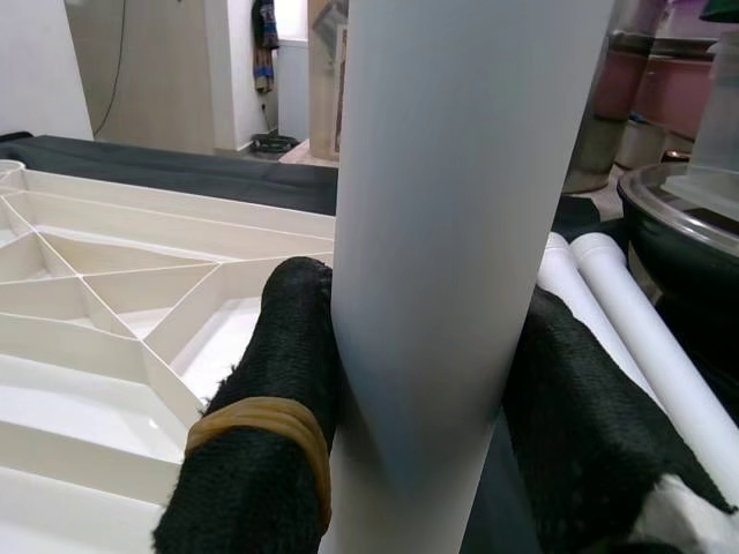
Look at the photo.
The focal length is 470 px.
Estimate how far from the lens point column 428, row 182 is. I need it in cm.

6

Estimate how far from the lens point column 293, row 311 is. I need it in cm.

7

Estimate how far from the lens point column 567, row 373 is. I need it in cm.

7

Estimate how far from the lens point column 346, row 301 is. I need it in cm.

7

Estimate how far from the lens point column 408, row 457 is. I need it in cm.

8

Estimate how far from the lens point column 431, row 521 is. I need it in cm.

9

